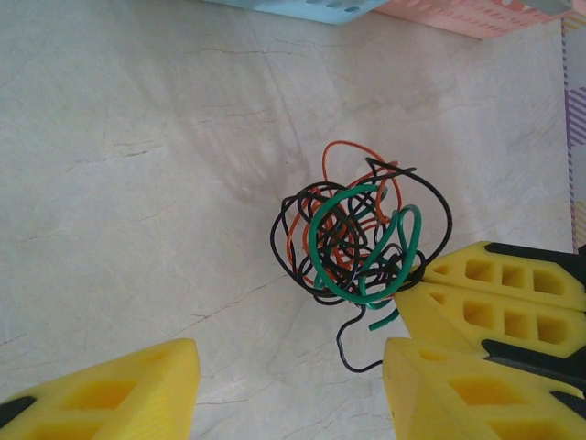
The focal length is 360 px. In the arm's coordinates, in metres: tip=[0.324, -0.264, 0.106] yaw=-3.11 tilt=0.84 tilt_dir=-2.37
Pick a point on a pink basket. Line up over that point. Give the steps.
Pink basket: pixel (479, 18)
Spot straight below the gripper: (167, 312)
Offset right in the image ≈ 0.225 m
Offset up in the image ≈ 0.204 m
Image right, in the arm's axes = (cos(yaw), sin(yaw)) = (cos(-3.11), sin(-3.11)) = (-1.000, -0.032)
Image up, in the arm's axes = (-sin(yaw), cos(yaw)) = (0.032, -1.000)
Move = offset right * image right + offset up * image up = 0.225 * (-1.000, -0.032) + 0.204 * (0.032, -1.000) = (-0.218, -0.211) m
Target = tip + move = (0.324, -0.264) + (-0.218, -0.211) = (0.106, -0.475) m
Length of the move = sqrt((-0.218)^2 + (-0.211)^2) = 0.303 m
Lined up before the move (within 0.02 m)? 0.303 >= 0.02, so no
